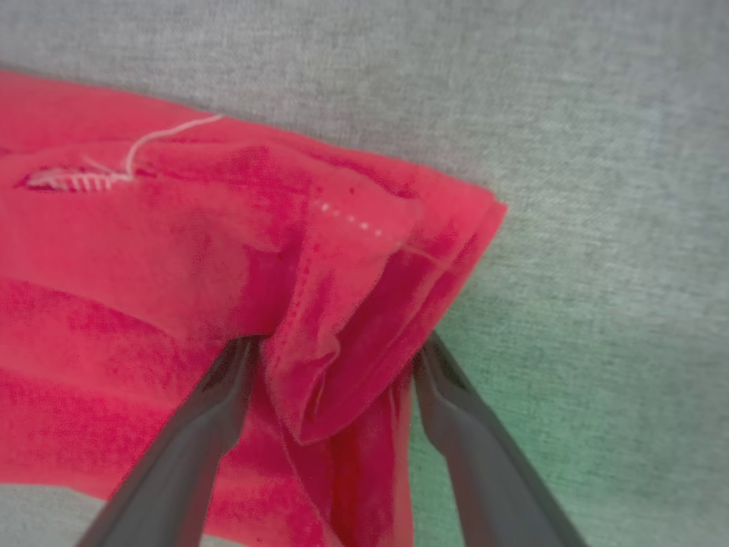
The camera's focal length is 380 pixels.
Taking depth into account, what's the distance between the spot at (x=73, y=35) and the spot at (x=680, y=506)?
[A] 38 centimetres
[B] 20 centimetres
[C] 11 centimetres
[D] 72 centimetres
B
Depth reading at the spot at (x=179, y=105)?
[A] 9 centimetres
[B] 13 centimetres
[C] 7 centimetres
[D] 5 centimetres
A
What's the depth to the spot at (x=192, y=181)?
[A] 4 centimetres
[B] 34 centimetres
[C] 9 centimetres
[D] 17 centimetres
C
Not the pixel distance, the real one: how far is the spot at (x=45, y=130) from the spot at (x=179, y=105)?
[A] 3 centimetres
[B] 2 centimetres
A
